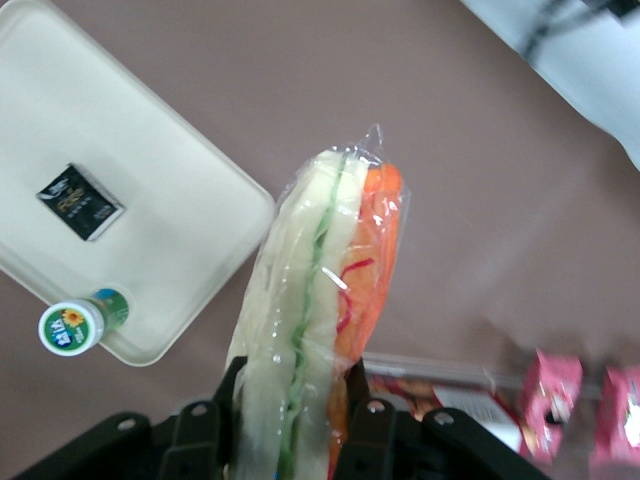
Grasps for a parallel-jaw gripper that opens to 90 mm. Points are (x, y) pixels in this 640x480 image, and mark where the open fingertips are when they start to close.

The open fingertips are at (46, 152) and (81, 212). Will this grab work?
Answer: No

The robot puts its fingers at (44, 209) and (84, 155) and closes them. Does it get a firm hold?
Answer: Yes

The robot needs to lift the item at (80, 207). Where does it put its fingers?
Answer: [[63, 226], [110, 180]]

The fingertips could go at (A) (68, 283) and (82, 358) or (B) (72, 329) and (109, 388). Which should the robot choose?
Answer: A

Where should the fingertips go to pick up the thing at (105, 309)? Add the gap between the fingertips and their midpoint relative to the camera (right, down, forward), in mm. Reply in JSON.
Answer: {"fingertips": [[66, 289], [101, 351]], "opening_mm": 75, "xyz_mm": [-256, 85, 406]}

